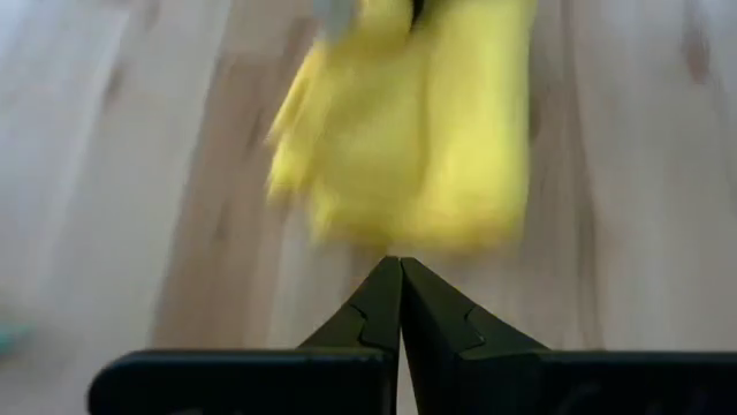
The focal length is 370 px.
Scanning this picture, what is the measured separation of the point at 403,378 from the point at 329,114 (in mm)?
117

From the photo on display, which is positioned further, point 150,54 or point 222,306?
point 150,54

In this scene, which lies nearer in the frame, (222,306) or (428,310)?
(428,310)

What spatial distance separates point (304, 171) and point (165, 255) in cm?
6.5

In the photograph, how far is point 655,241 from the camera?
176 millimetres

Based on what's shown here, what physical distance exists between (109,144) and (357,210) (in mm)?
109

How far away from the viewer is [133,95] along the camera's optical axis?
0.164m

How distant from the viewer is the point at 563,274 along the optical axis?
6.55 inches

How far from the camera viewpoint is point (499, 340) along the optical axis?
61mm

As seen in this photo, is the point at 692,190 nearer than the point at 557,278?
No

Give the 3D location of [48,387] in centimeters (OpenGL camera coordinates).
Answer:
(-11.5, -6.3, -13.2)

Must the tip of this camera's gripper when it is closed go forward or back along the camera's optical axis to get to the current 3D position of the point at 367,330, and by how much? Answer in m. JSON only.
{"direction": "back", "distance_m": 0.046}

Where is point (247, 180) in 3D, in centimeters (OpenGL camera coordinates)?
(-5.4, 1.3, -16.0)

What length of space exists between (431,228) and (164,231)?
0.110m

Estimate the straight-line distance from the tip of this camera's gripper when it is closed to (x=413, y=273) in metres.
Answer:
0.017

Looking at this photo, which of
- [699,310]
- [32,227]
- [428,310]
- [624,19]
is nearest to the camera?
[428,310]

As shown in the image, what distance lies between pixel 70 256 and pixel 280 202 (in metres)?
0.083

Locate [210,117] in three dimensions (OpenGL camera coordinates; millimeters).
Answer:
(-72, 42, -166)

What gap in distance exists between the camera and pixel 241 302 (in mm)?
147

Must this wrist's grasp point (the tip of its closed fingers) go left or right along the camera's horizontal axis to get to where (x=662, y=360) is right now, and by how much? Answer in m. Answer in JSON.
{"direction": "right", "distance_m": 0.018}

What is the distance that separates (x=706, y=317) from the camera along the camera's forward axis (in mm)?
169

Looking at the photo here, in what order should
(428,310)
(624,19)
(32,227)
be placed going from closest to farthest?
(428,310) < (32,227) < (624,19)

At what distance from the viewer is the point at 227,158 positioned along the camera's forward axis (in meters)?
0.162

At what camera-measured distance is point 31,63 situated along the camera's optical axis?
0.532 ft

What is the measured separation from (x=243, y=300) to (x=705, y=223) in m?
0.220

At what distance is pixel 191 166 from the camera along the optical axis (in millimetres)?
159

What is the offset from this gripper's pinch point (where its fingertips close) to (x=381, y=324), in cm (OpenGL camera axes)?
(-0.8, -0.1, 4.4)
